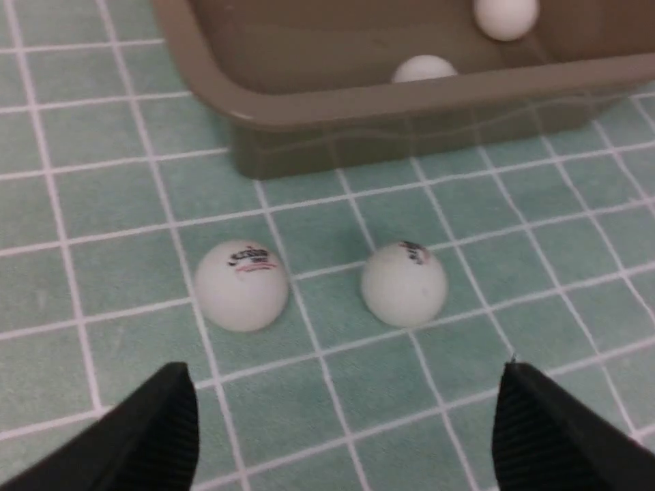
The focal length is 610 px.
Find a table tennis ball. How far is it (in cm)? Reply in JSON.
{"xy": [240, 278], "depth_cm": 24.3}
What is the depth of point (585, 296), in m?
0.334
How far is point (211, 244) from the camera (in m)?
0.289
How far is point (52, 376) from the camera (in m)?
0.242
